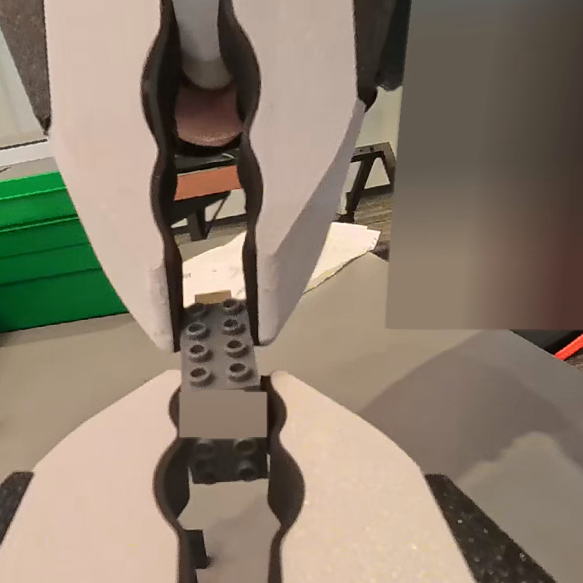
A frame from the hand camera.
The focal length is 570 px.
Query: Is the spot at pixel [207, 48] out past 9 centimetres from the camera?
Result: yep
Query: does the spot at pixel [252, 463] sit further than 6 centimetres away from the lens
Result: yep
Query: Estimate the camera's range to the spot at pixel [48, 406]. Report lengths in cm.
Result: 39.2 centimetres
